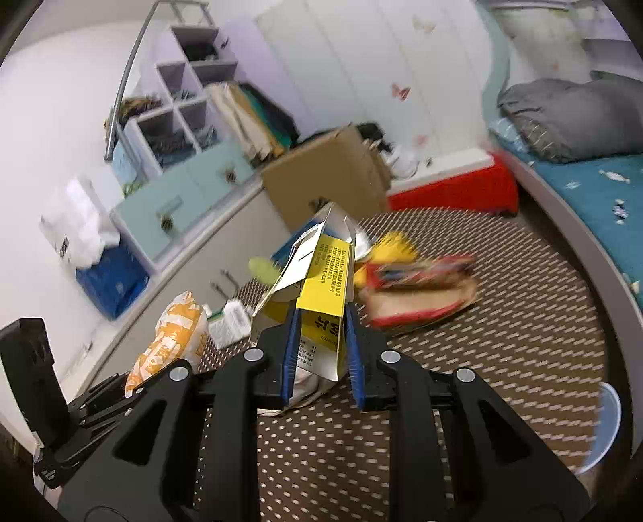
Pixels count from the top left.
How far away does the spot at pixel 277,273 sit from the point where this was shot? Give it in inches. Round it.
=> 13 inches.
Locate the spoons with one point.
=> Not in frame.
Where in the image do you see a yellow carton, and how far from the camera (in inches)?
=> 321,304, 5 inches
